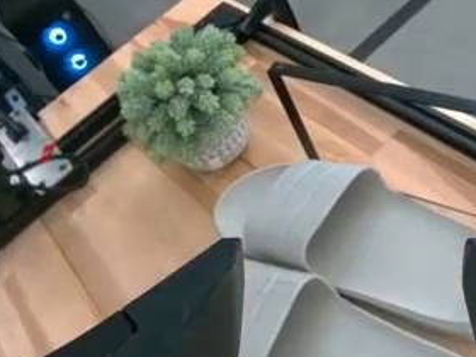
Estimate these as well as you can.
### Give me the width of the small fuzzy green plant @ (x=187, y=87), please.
roughly 13.7 cm

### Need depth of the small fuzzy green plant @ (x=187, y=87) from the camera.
roughly 52.7 cm

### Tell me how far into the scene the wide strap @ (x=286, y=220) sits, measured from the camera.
roughly 41.7 cm

